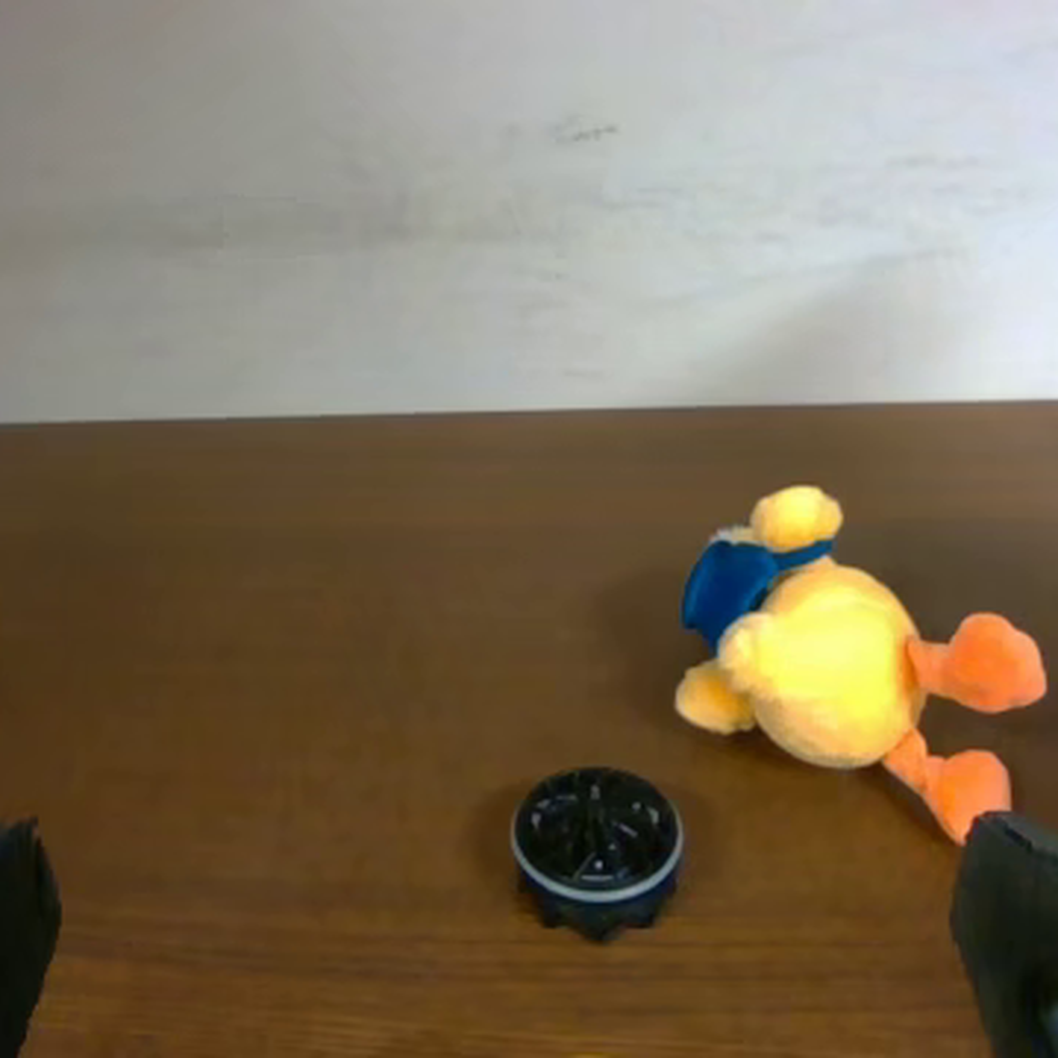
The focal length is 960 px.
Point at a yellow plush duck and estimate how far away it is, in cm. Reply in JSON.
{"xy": [824, 671], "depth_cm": 30.5}
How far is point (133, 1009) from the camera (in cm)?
27.2
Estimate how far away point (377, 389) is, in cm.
63.4
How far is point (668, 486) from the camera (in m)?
0.53
